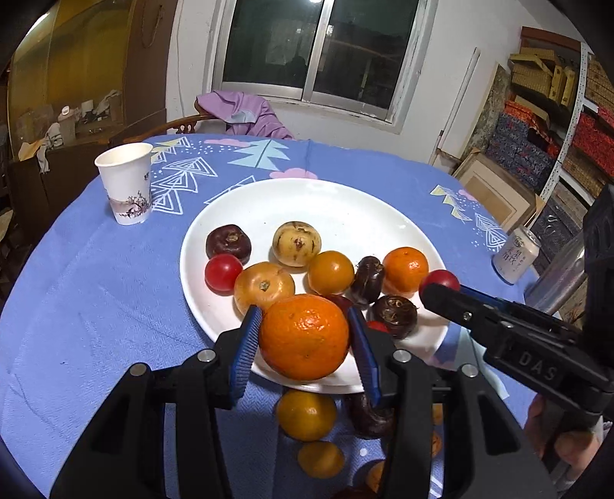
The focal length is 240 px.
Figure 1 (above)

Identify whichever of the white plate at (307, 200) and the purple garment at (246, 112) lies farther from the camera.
purple garment
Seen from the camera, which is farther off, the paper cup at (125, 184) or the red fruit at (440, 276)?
paper cup
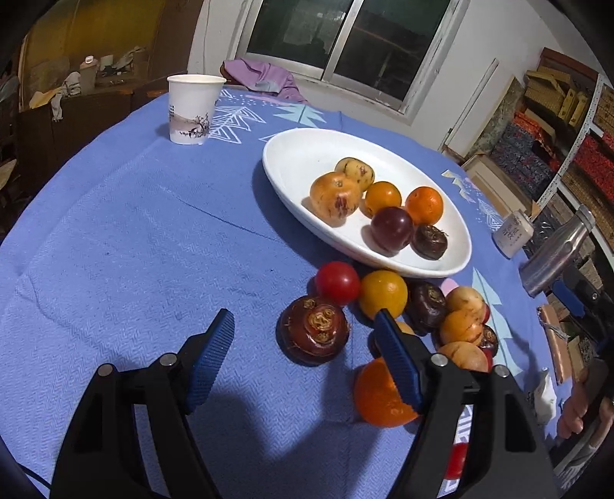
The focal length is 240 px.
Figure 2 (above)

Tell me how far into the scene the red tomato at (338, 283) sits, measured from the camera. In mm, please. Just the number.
148
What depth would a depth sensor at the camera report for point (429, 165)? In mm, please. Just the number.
497
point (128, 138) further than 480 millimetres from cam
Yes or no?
no
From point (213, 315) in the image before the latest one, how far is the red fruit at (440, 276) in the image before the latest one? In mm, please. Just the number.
161
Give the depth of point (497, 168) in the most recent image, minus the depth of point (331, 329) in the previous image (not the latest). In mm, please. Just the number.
930
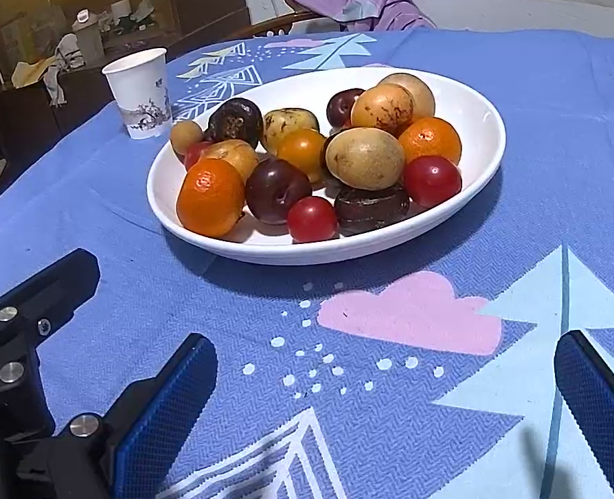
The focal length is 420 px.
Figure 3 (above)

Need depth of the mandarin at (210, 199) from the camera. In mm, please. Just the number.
228
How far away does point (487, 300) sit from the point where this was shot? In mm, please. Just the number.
201
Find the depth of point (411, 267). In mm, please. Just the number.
227
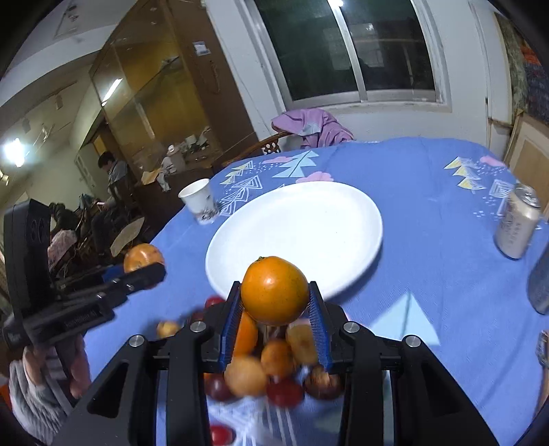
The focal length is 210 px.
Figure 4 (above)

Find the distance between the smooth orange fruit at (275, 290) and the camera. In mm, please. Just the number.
99
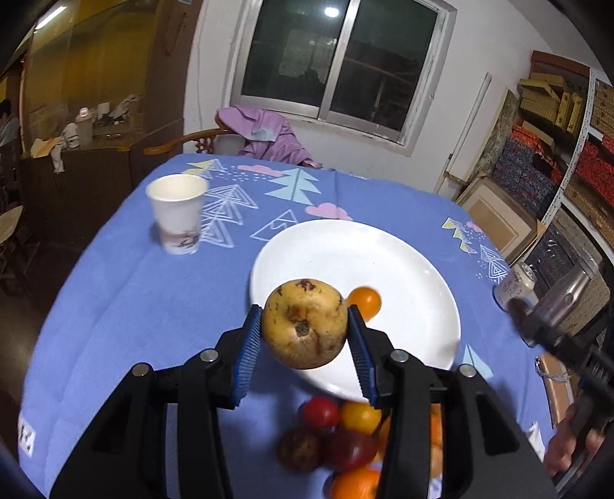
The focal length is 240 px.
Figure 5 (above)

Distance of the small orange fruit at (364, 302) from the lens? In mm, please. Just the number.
231
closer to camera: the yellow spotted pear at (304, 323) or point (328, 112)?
yellow spotted pear at (304, 323)
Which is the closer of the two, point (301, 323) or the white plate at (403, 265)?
point (301, 323)
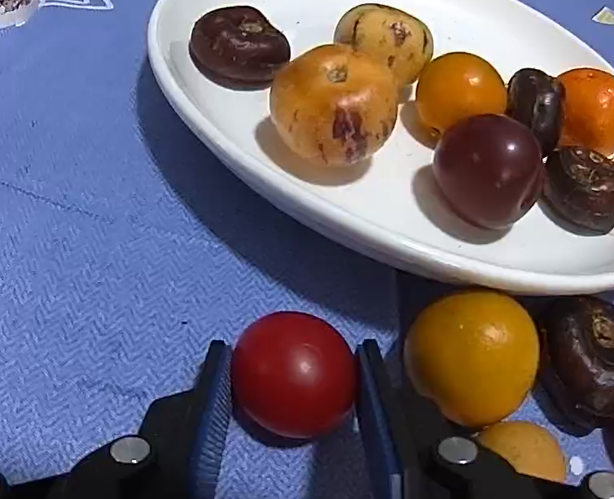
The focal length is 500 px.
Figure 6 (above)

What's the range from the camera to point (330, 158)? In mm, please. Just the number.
160
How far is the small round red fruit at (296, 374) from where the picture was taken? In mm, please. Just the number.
108
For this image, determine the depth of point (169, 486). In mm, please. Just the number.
73
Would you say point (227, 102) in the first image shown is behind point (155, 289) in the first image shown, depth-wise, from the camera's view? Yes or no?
yes
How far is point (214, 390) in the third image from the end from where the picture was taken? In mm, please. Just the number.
154
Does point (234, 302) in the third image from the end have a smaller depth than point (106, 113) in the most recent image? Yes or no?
yes
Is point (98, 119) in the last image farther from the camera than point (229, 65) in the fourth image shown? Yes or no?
no
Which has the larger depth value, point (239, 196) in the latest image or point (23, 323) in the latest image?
point (239, 196) in the latest image
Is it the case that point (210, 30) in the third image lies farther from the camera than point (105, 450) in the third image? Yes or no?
yes
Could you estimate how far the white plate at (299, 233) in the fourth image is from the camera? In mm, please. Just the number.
328
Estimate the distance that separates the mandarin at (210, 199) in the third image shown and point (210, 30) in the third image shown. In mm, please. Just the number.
1212
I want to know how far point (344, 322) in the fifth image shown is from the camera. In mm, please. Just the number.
104
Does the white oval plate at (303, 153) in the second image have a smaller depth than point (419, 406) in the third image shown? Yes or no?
no
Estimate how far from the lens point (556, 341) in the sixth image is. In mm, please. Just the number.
141
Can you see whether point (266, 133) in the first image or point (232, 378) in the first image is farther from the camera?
point (266, 133) in the first image
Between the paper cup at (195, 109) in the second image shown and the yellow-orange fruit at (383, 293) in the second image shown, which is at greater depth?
paper cup
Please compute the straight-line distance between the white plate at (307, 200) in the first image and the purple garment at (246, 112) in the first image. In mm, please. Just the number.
813
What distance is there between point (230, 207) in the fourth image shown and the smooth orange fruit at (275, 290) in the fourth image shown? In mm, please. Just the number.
404
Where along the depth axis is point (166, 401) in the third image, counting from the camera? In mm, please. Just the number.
88
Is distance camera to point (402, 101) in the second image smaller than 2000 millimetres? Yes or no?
yes
